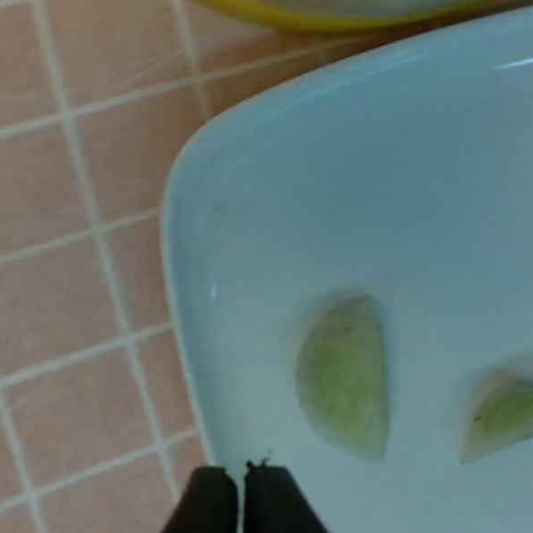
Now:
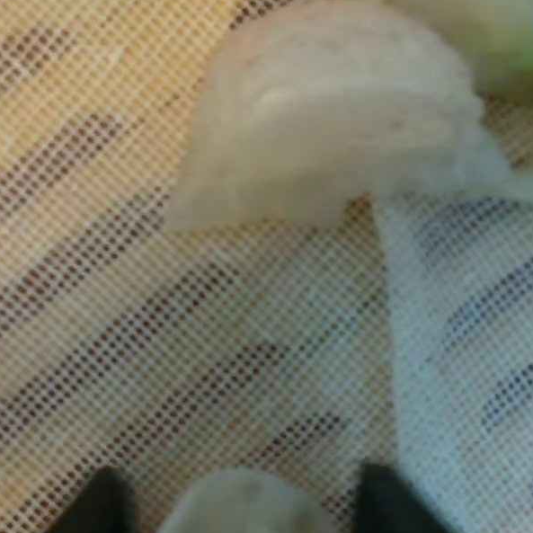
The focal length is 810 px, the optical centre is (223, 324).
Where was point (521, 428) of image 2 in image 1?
out of view
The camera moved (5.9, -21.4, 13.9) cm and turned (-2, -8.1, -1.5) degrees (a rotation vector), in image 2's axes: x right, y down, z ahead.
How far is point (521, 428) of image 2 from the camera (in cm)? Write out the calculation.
In image 1: out of view, so can't triangulate
Depth by eye ~ 12.6 cm
